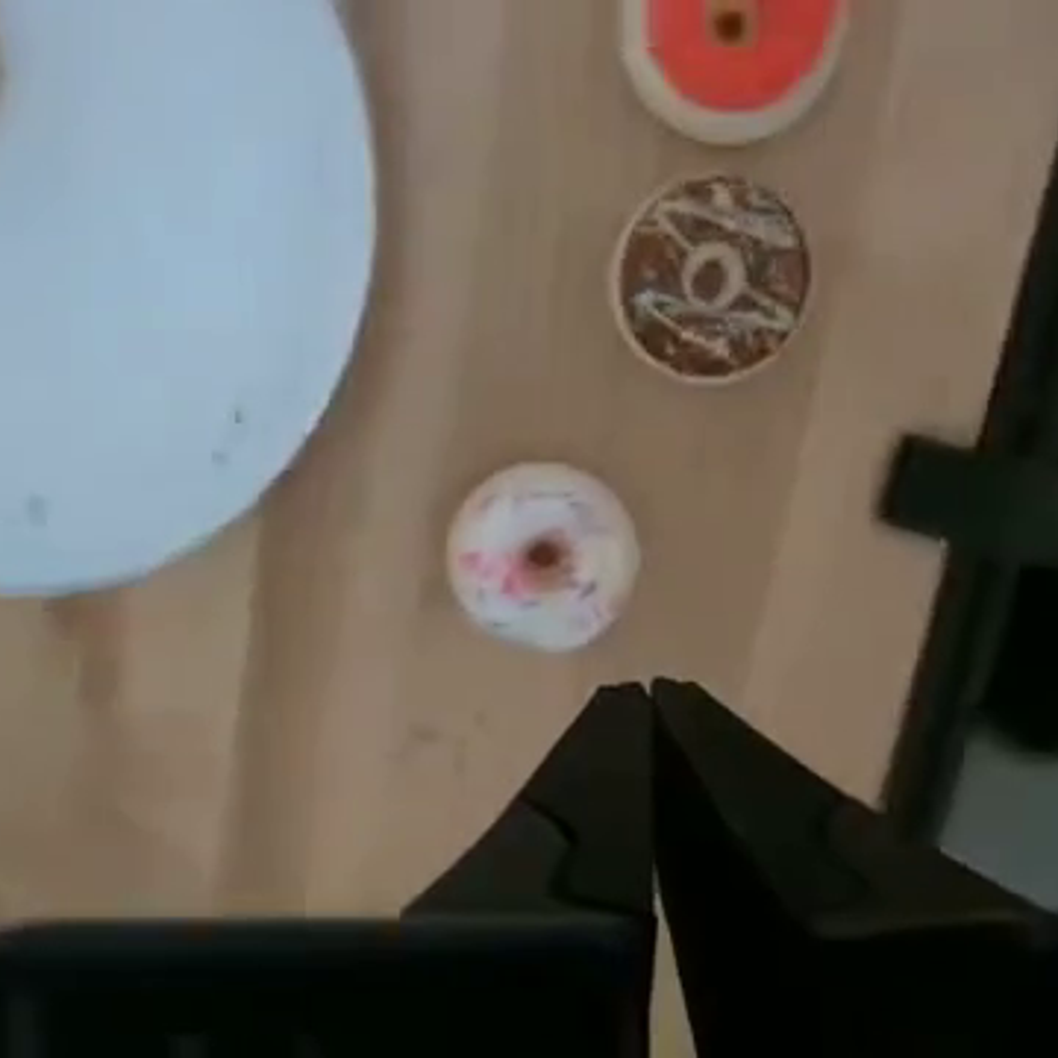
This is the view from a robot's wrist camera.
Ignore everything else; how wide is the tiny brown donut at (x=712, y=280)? 4.7 centimetres
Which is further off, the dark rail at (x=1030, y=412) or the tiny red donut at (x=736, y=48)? the dark rail
